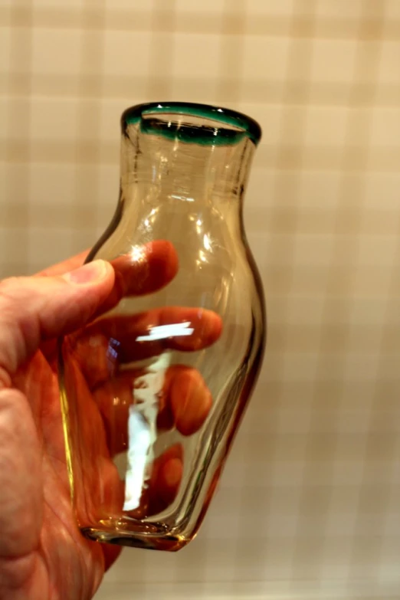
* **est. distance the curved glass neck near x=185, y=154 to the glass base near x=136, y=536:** 141 mm
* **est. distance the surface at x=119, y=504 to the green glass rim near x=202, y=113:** 146 mm
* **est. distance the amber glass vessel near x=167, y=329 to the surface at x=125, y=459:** 51 mm
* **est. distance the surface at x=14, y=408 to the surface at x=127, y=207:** 91 mm
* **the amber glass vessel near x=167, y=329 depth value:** 306 mm
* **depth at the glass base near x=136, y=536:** 313 mm
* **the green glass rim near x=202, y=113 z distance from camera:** 292 mm
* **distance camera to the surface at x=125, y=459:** 313 mm
